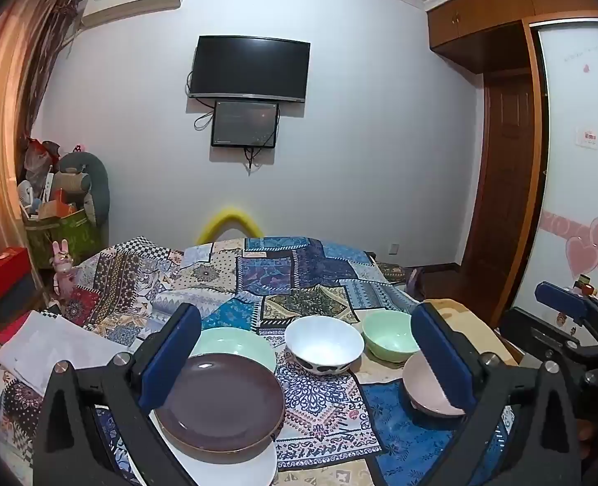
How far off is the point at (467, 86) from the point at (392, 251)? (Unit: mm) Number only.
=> 1689
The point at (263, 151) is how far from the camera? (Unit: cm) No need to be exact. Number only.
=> 145
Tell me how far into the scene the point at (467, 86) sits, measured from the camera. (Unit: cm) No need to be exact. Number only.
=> 157
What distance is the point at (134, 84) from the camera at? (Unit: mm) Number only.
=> 1104
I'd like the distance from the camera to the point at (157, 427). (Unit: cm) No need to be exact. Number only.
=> 23
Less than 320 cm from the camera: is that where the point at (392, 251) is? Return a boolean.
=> true
